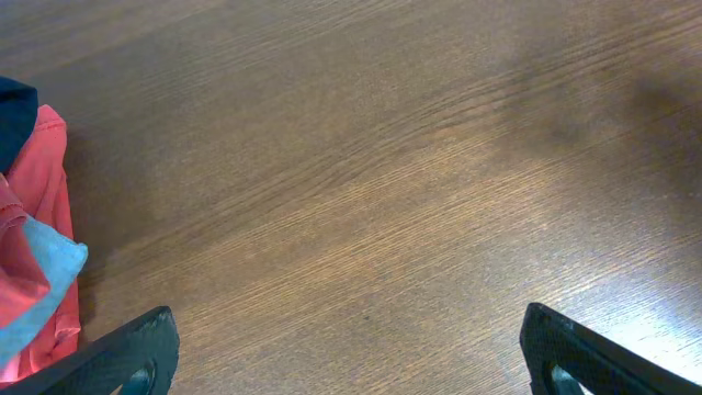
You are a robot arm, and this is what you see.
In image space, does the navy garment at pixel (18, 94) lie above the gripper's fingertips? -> Yes.
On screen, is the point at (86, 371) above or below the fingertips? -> The point at (86, 371) appears below the fingertips in the 2D image.
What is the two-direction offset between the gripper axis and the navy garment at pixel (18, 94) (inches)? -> Move the gripper 8.7in left and 1.2in up.
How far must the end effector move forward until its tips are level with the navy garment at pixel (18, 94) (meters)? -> Something like 0.169m.
